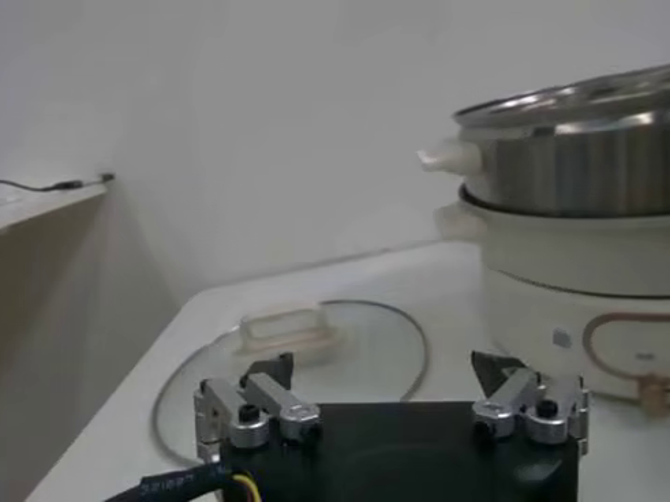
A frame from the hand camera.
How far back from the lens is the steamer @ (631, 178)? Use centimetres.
25.8
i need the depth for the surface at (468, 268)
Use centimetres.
62.3
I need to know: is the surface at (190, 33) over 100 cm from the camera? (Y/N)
N
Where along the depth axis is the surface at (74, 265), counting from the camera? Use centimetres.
79.6
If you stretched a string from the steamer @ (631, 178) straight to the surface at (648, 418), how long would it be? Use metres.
0.174
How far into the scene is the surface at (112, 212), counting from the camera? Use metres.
0.764
